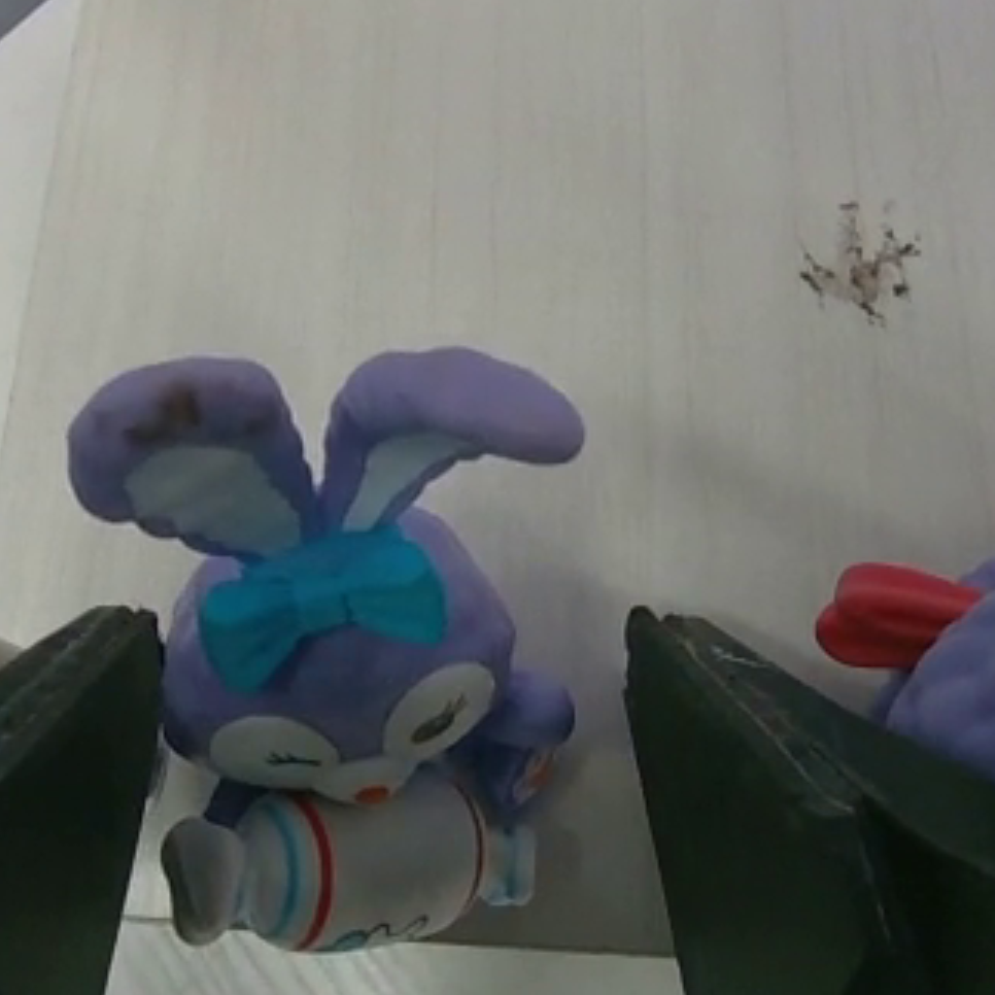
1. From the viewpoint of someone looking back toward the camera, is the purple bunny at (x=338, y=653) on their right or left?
Right
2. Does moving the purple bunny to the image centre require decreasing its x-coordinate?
No
